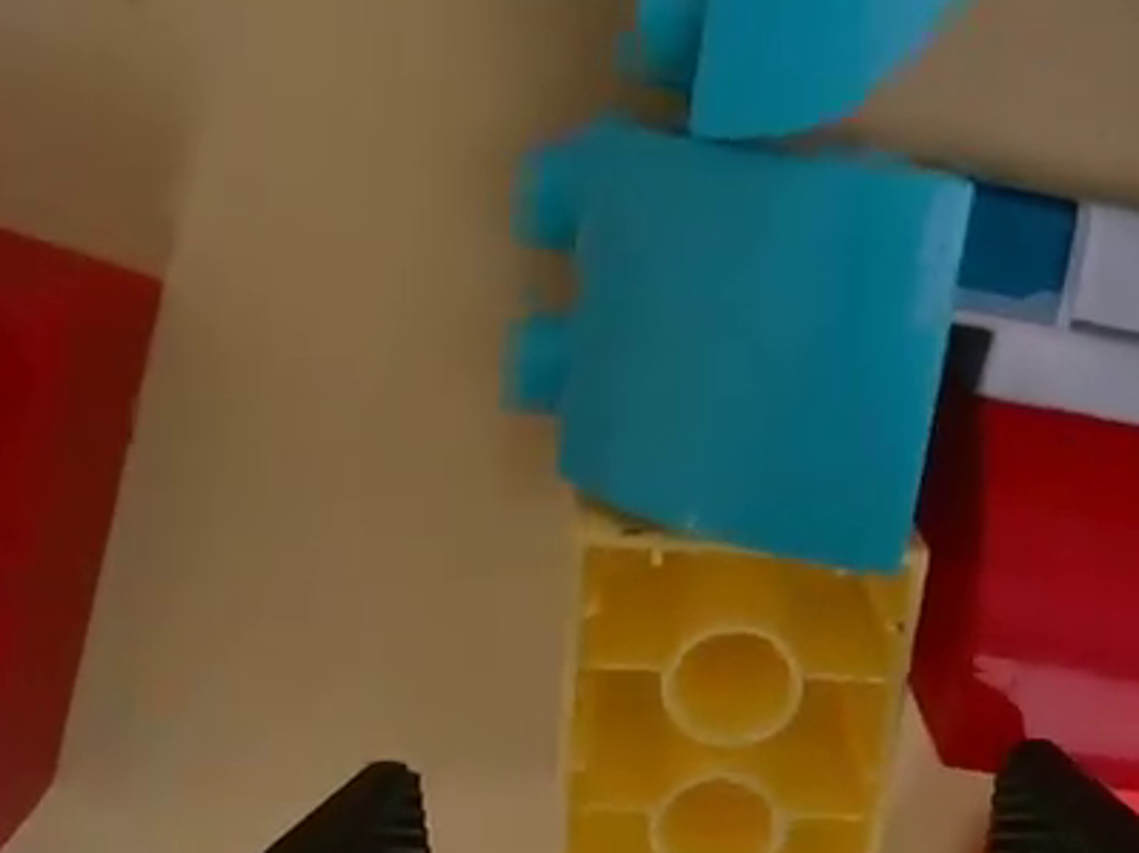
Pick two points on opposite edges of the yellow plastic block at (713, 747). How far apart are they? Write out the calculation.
Actual span ~ 3.3 cm
Edge pixels: (561, 739), (892, 757)
Span in the image = sqrt((892 - 561)**2 + (757 - 739)**2) = 331 px
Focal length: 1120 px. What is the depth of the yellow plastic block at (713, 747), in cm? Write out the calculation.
Depth = focal length * actual span / span in the image = 1120 * 3.3 / 331 = 11.2 cm
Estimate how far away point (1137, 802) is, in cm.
12.8
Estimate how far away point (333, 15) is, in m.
0.110
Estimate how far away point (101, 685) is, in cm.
13.1
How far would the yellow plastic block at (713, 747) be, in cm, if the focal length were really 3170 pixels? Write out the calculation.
Depth = focal length * actual span / span in the image = 3170 * 3.3 / 331 = 31.6 cm
